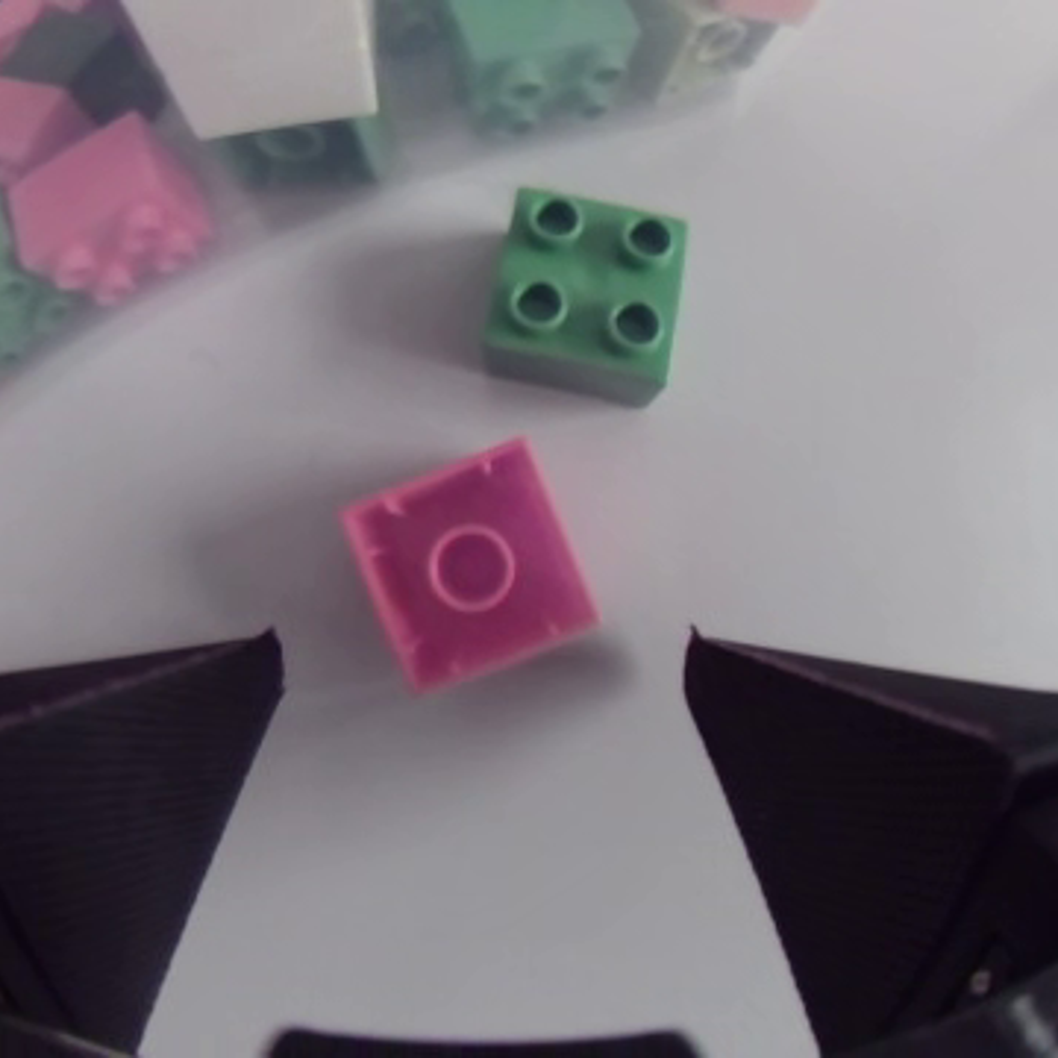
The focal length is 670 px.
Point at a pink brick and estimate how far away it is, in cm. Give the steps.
Position in the image: (459, 542)
Edge pixels: (431, 476), (507, 664)
Size in pixels = √((507 - 431)² + (664 - 476)²) = 203 px
True size ≈ 3.1 cm
Depth = focal length × true size / size in pixels = 670 × 3.1 / 203 = 10.2 cm
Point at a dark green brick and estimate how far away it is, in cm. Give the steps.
Position in the image: (589, 268)
Edge pixels: (498, 280), (674, 315)
Size in pixels = √((674 - 498)² + (315 - 280)²) = 179 px
True size ≈ 3.0 cm
Depth = focal length × true size / size in pixels = 670 × 3.0 / 179 = 11.2 cm
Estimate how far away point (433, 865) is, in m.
0.116
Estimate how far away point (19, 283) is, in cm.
10.0
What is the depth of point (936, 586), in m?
0.117
